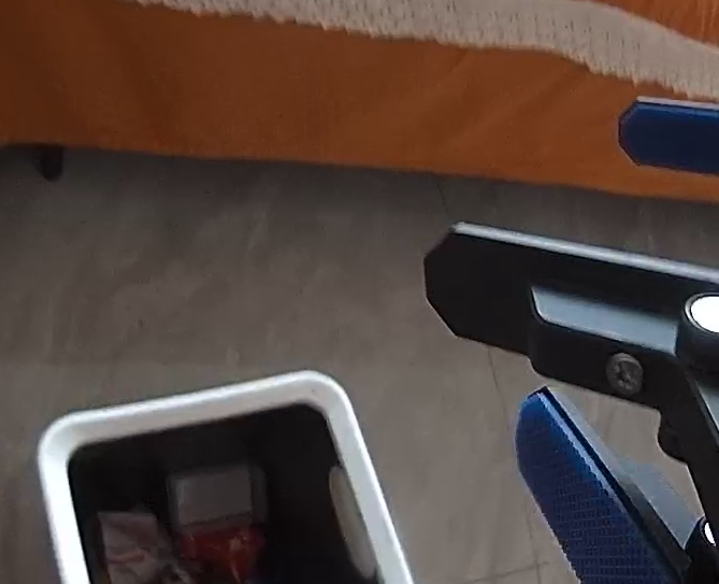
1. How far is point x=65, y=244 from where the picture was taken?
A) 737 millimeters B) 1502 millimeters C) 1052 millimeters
A
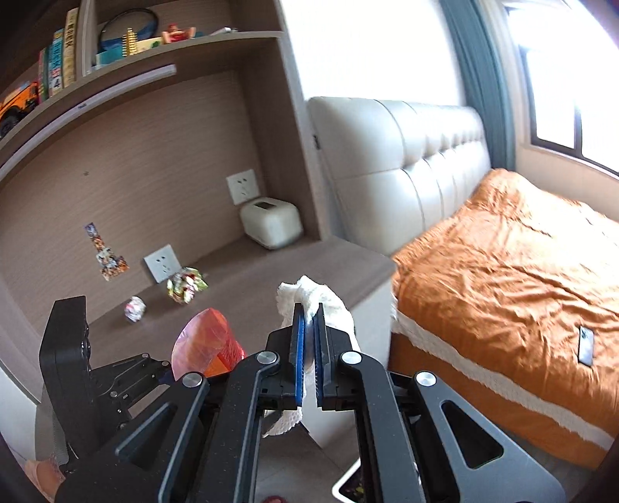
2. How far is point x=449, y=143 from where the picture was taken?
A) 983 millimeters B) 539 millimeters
A
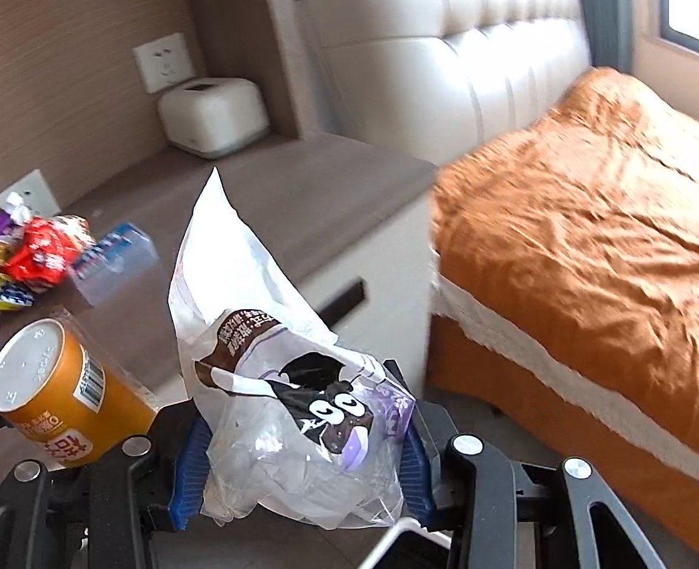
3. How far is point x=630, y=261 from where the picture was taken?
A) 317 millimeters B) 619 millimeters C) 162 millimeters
B
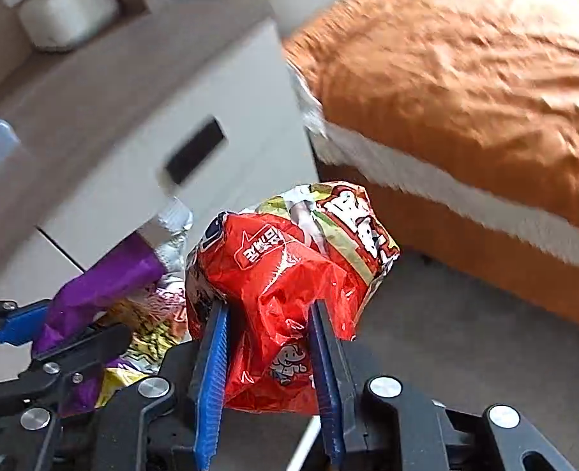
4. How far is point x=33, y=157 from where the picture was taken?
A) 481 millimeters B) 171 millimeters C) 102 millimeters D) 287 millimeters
D
